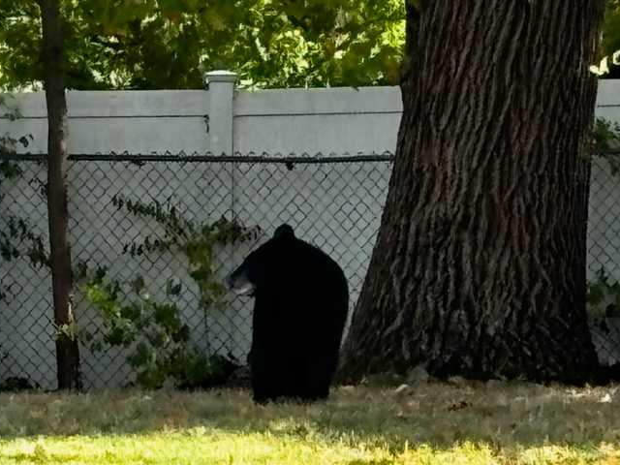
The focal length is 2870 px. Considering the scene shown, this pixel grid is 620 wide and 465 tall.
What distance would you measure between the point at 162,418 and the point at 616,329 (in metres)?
6.45

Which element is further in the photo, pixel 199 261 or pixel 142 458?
pixel 199 261

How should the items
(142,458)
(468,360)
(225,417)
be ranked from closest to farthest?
(142,458)
(225,417)
(468,360)

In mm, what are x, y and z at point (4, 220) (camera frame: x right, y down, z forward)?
(-2052, -81, 19288)

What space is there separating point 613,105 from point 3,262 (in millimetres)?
4203

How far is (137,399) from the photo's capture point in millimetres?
14925

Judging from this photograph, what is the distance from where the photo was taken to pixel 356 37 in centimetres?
2484

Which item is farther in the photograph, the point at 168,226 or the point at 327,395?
the point at 168,226

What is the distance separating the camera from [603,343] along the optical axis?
18682 mm

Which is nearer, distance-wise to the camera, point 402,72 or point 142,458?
point 142,458

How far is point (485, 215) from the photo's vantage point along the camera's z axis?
16450mm

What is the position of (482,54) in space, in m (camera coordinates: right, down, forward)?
(0.99, -1.02, 16.47)

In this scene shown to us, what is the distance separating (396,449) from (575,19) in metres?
6.41

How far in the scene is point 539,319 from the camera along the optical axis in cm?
1661

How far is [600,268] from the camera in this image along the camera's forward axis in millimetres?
18682

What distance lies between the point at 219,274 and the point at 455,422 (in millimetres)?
7046

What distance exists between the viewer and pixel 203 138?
19.3m

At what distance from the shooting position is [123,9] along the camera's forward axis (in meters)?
19.1

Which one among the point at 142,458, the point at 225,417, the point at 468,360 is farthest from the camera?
the point at 468,360

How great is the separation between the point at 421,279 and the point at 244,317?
2787 mm

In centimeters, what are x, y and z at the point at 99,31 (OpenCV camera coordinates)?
(-174, -166, 2376)

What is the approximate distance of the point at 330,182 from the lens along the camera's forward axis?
1914 centimetres

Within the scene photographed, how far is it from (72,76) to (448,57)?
35.8ft
